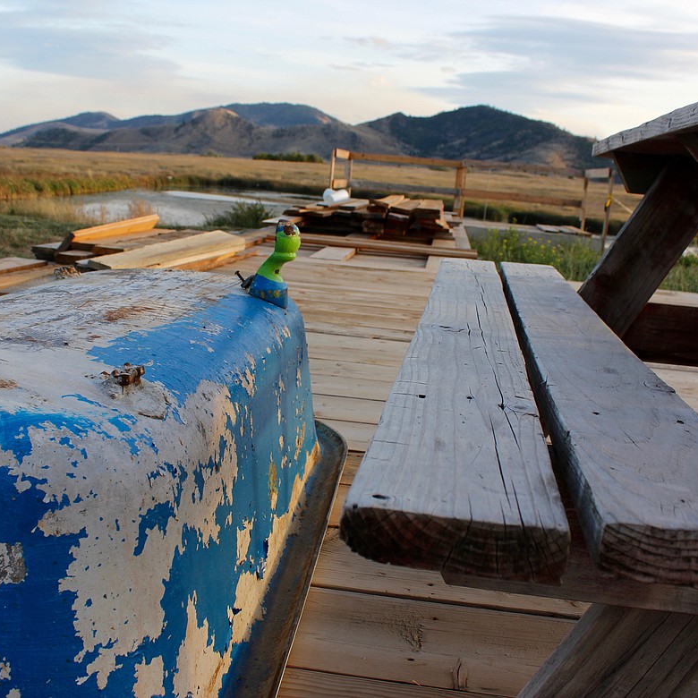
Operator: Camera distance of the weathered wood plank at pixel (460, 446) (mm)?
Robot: It's 1030 mm away.
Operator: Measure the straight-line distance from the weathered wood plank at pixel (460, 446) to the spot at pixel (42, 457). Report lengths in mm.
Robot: Best guess: 464 mm.
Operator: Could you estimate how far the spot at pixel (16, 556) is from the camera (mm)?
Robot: Approximately 1009 mm.
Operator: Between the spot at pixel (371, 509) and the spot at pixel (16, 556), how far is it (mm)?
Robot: Roughly 393 mm.
